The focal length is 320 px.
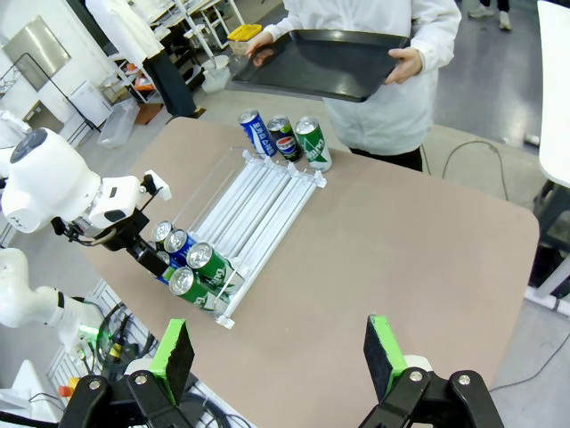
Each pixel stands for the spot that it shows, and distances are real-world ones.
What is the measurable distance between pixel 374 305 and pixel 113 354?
76.1 centimetres

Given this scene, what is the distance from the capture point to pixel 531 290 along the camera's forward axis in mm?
1126

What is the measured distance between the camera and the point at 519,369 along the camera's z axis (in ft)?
3.423

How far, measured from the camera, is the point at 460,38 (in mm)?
2192

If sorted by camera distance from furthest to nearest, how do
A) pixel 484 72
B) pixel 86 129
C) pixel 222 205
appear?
1. pixel 86 129
2. pixel 484 72
3. pixel 222 205

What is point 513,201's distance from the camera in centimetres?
139.7

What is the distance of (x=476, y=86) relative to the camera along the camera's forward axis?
6.134 ft

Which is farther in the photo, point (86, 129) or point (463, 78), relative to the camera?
point (86, 129)

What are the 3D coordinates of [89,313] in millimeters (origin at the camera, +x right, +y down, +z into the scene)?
(-635, 297, 891)

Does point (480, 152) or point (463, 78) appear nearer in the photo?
point (480, 152)

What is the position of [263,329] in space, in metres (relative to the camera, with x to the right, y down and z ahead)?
(-0.042, 0.203, 0.590)

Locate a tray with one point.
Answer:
(321, 62)

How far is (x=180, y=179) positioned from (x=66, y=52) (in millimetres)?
3845

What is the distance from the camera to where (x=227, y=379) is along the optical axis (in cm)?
55.9

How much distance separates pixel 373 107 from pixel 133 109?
311.0 cm

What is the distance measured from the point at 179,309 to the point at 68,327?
46.8 cm

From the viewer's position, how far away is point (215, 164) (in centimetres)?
88.6

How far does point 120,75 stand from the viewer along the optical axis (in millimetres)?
2923
